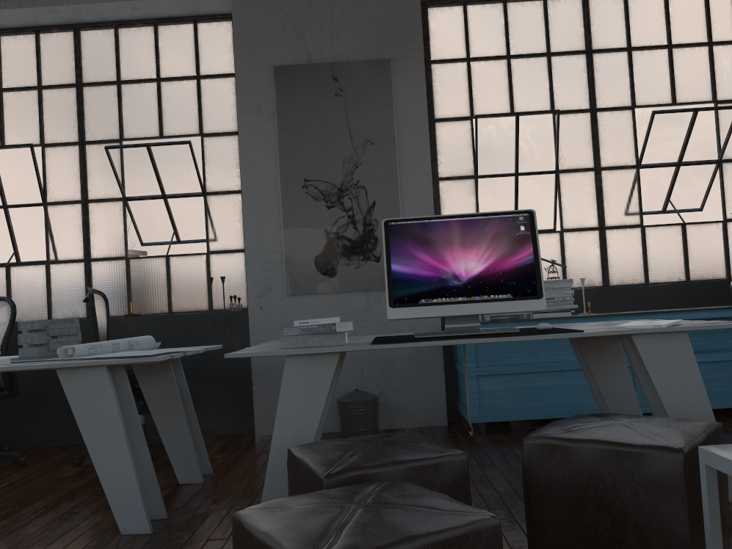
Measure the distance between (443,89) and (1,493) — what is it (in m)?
3.92

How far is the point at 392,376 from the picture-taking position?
4.56 meters

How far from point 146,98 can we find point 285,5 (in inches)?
50.6

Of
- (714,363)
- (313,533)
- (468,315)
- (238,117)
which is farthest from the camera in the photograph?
(238,117)

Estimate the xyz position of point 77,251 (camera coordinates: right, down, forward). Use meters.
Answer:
(-2.20, -0.18, 4.97)

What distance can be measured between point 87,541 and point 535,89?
422cm

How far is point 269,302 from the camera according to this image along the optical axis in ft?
15.1

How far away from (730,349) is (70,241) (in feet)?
15.6

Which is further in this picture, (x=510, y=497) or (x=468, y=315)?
(x=468, y=315)

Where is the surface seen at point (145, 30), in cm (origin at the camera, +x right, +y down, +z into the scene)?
(-170, -188, 506)

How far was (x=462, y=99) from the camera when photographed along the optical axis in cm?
499

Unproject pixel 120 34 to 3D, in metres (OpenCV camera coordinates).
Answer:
(-1.89, -1.84, 5.06)

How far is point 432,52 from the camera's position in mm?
5017

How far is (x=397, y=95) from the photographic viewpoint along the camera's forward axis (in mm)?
4676

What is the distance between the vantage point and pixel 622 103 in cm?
497

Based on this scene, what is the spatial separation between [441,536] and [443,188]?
3920 mm

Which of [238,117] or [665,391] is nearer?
[665,391]

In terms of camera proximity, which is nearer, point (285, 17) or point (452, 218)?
point (452, 218)

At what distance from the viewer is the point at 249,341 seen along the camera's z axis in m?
4.75

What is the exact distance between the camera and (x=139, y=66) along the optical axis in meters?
5.04

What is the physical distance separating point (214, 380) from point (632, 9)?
166 inches

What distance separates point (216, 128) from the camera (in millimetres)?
5010

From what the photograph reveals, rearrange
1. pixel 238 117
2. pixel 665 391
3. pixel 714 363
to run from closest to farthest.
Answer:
pixel 665 391 < pixel 714 363 < pixel 238 117
